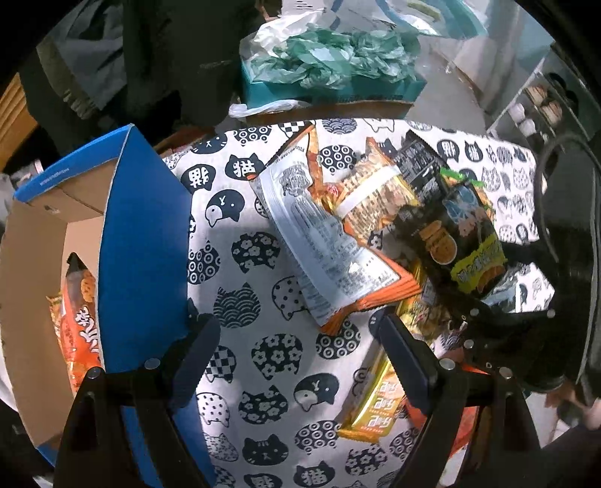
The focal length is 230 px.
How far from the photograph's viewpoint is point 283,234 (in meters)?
0.156

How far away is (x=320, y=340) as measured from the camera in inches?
7.31

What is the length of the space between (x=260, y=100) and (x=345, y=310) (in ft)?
1.054

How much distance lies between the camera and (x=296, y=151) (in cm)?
15.5

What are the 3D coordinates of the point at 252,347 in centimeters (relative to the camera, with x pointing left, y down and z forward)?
(3.7, 7.6, 17.3)

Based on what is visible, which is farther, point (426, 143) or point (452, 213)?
point (426, 143)

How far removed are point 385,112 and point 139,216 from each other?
460mm

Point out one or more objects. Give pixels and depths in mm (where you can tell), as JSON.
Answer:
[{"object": "blue cardboard box", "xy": [143, 240], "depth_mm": 119}, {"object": "orange packet", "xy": [81, 319]}, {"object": "cat-print tablecloth", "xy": [240, 300], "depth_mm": 181}, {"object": "gold bar packet", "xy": [376, 398], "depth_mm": 148}]

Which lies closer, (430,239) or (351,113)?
(430,239)

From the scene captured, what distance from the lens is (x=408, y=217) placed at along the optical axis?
7.08 inches

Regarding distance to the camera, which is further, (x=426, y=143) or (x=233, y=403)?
(x=426, y=143)

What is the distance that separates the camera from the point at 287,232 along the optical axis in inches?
6.04

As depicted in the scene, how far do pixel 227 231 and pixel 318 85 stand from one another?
23.4 centimetres

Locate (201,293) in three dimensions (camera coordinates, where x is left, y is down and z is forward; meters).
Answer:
(0.084, 0.034, 0.184)

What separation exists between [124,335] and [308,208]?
13.4 cm

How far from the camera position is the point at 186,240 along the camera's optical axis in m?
0.190

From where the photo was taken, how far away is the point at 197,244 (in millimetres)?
195

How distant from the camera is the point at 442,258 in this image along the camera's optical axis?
0.518ft
